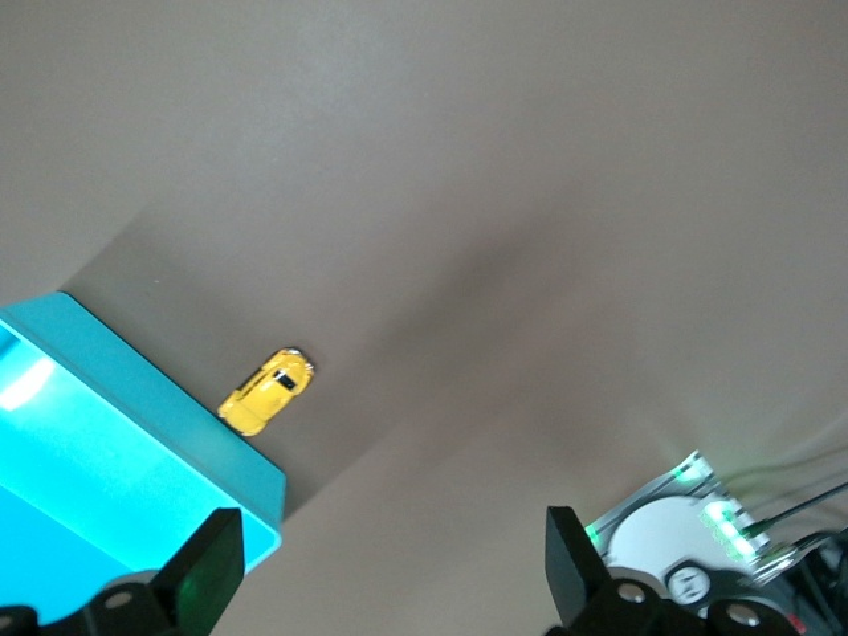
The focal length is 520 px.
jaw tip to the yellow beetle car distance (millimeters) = 389
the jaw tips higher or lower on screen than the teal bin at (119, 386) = lower
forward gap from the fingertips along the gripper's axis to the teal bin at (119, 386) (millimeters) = 289
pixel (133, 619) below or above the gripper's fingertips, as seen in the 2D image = below
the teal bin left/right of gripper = left
